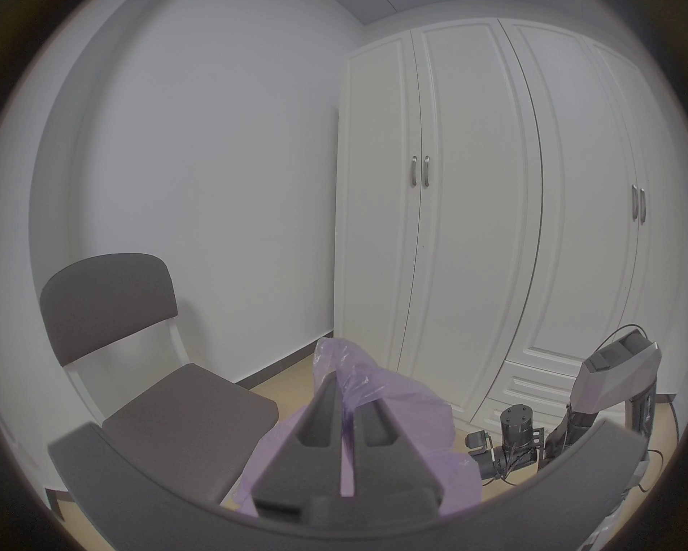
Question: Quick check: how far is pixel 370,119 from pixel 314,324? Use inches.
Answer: Roughly 45.6 in

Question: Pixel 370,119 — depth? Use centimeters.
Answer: Roughly 64.3 cm

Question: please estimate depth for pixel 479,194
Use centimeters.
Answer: Roughly 48.4 cm

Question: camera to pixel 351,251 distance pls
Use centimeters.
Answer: Roughly 84.6 cm

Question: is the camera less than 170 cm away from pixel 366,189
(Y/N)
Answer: Y

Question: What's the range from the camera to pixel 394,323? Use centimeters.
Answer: Roughly 76.8 cm

